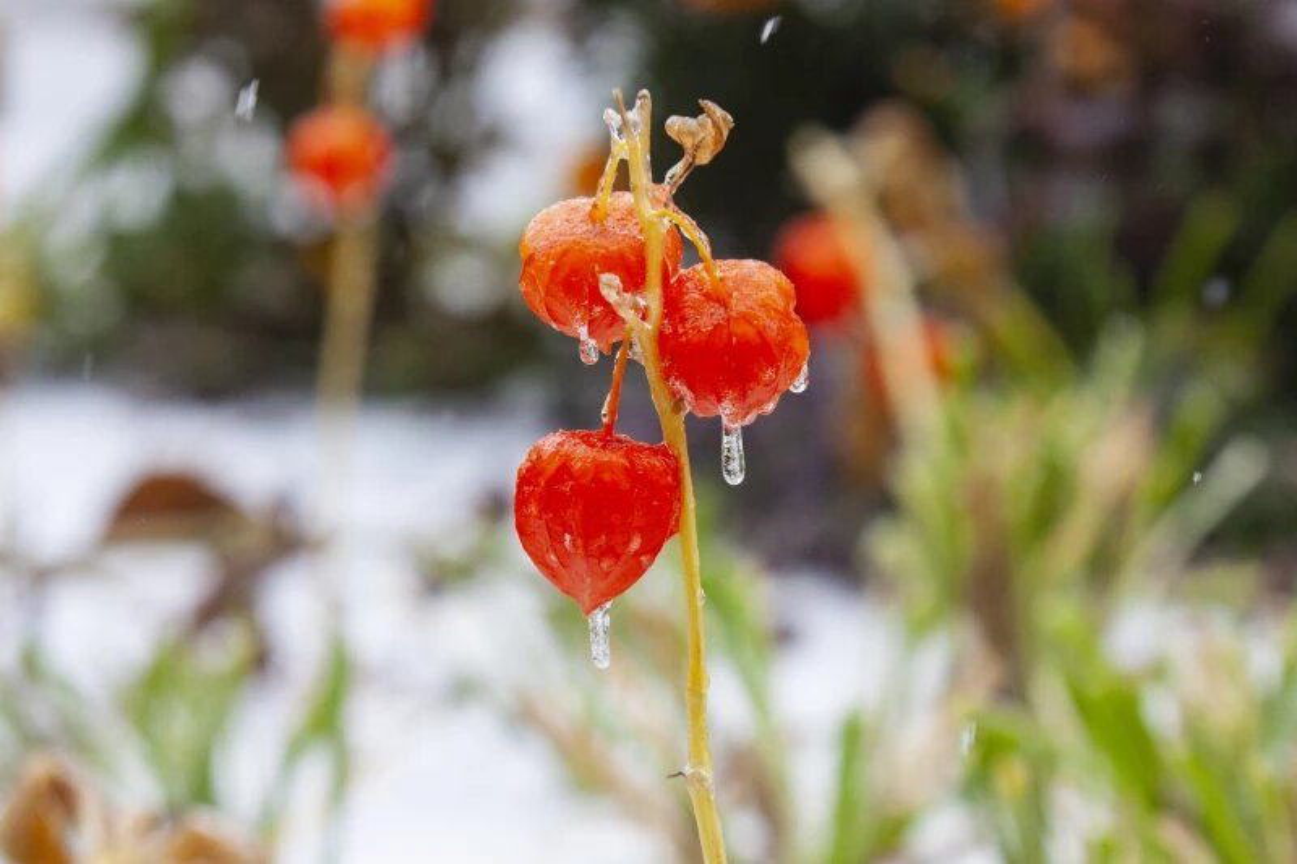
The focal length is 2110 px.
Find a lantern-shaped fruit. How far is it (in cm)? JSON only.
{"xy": [731, 347], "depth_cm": 57.8}
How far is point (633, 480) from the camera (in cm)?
58.2
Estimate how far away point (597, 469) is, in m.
0.58
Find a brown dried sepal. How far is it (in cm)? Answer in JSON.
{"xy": [697, 138], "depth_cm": 58.4}
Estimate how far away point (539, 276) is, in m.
0.59
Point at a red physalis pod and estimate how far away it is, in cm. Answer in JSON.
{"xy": [595, 511], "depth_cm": 58.1}
